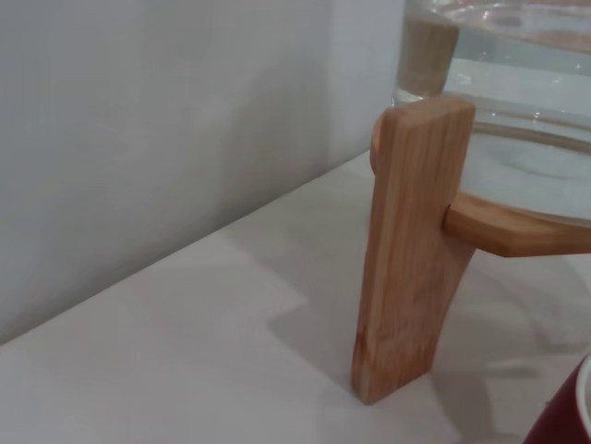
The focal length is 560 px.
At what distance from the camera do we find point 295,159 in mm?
419

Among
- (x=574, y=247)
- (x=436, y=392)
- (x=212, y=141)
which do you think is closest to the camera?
(x=574, y=247)

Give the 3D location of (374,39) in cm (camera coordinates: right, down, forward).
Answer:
(6.4, -13.9, 42.6)

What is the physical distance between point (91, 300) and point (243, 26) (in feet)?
0.585

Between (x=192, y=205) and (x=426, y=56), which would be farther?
(x=192, y=205)

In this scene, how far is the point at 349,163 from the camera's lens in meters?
0.457

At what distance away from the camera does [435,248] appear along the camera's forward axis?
0.227m

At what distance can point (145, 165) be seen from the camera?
1.051 ft

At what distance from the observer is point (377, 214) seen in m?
0.210

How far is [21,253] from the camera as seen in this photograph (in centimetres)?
28.8

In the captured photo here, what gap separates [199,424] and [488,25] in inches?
7.92

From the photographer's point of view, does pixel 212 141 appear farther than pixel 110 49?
Yes

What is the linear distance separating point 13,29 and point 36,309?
148 millimetres

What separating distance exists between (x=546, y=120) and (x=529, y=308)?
0.157 m

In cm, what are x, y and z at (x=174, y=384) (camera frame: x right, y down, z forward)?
(-5.5, 7.6, 27.0)

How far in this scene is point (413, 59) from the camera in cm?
22.6

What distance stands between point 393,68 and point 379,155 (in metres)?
0.287

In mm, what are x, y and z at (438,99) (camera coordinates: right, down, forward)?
(53, -44, 200)

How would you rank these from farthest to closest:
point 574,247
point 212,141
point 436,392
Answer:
point 212,141 → point 436,392 → point 574,247

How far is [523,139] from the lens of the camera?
205mm

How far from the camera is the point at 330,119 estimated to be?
16.90 inches

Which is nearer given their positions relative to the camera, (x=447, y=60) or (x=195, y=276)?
(x=447, y=60)

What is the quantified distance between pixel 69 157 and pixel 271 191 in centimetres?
16.2
